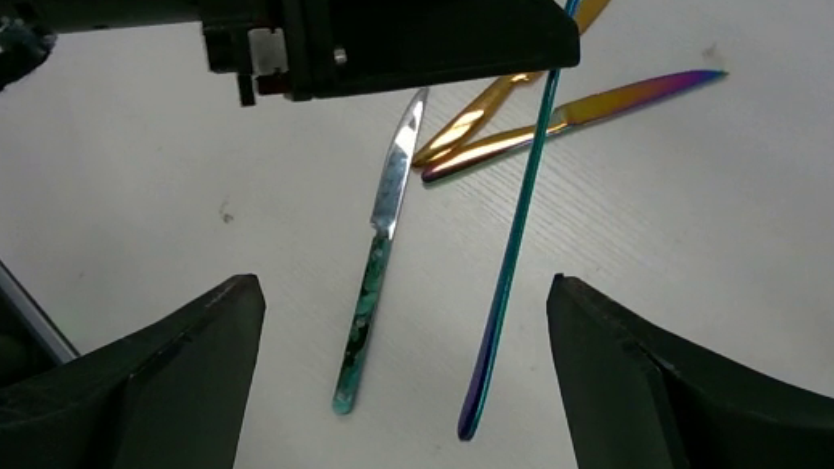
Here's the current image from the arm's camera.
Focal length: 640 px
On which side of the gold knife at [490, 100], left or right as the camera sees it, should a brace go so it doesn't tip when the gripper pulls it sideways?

left

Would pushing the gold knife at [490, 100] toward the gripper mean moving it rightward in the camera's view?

no

